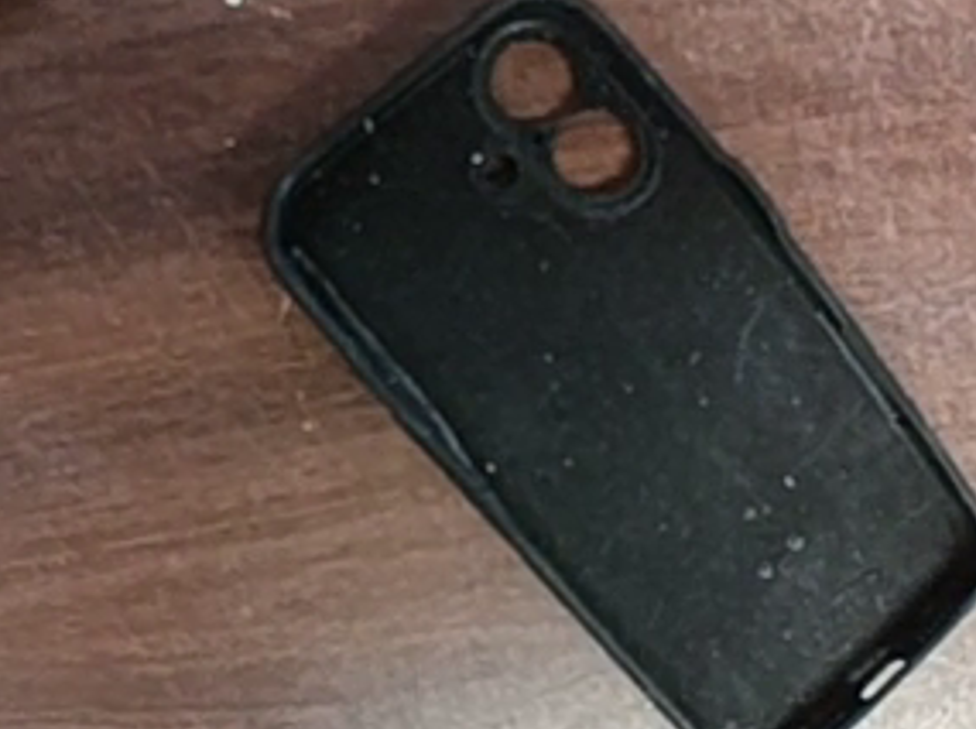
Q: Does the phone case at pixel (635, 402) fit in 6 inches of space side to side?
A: Yes.
